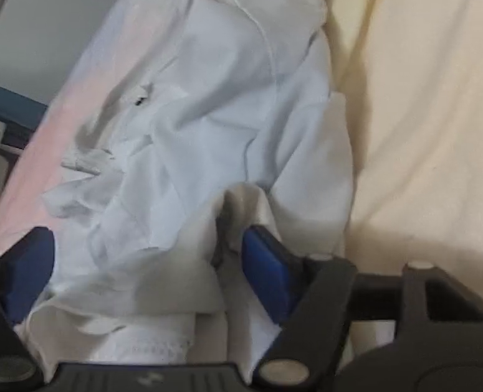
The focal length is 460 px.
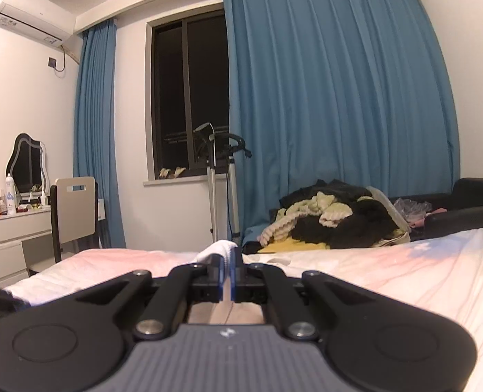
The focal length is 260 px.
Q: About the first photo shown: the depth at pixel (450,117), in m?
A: Looks like 0.156 m.
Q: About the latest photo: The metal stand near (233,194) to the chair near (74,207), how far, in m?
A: Just about 0.878 m.
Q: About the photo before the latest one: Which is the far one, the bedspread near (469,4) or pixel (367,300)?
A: Farther: the bedspread near (469,4)
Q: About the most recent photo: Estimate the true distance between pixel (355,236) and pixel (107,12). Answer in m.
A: Roughly 2.457 m.
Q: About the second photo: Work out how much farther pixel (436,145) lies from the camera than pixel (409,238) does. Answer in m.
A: It's 0.352 m farther away.
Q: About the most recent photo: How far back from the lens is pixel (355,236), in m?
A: Roughly 1.072 m from the viewpoint.
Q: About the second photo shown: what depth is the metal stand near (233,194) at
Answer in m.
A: 1.378 m from the camera.
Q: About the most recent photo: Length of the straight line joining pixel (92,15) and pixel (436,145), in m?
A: About 3.007 m.
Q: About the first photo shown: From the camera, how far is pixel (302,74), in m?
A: I'd say 0.192 m.
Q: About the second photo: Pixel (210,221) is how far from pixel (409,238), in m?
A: Roughly 1.275 m.
